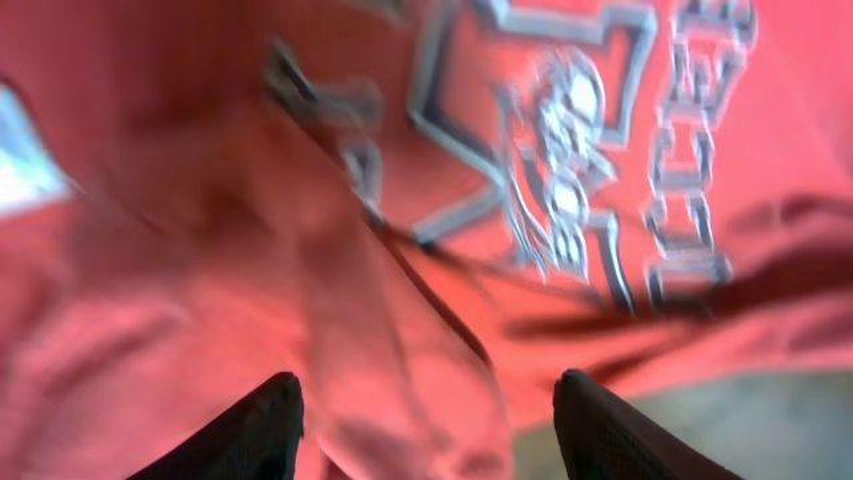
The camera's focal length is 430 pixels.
Which direction, right or left, would you tug the red T-shirt near 588,146 to get it nearer the middle of the image? Left.
If the photo were rotated 180 degrees, which side would the red T-shirt near 588,146 end up on, right or left? Left.
